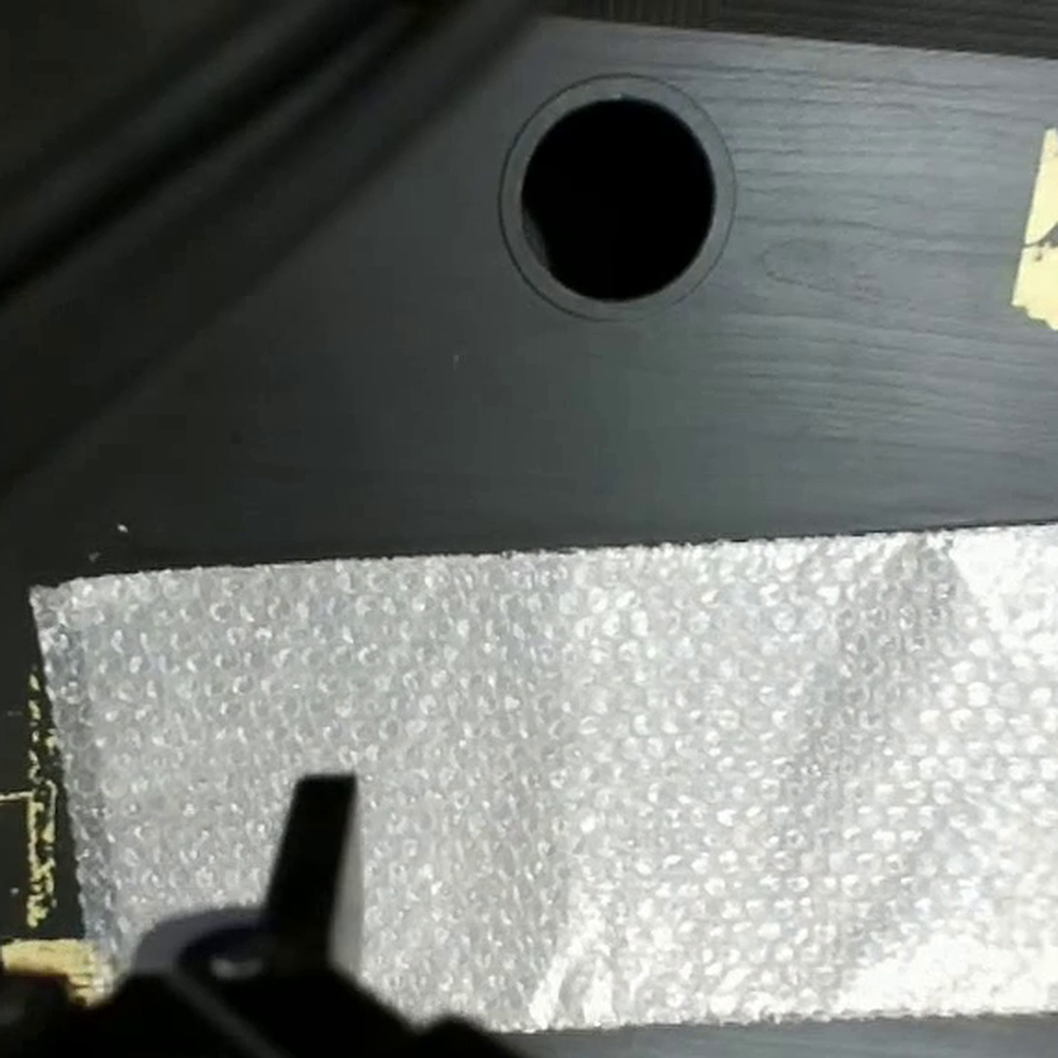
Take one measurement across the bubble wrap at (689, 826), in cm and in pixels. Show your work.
Actual span ≈ 21.4 cm
Edges: (673, 545), (701, 1021)
Apparent span = √((701 - 673)² + (1021 - 545)²) = 477 px
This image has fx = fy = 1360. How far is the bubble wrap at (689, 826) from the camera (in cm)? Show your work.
Depth = focal length · actual span / apparent span = 1360 · 21.4 / 477 = 61.0 cm
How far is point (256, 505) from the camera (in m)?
0.547
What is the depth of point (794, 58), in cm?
50.6
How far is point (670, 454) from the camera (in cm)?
54.2
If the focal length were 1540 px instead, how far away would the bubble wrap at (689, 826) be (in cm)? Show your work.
Depth = focal length · actual span / apparent span = 1540 · 21.4 / 477 = 69.1 cm
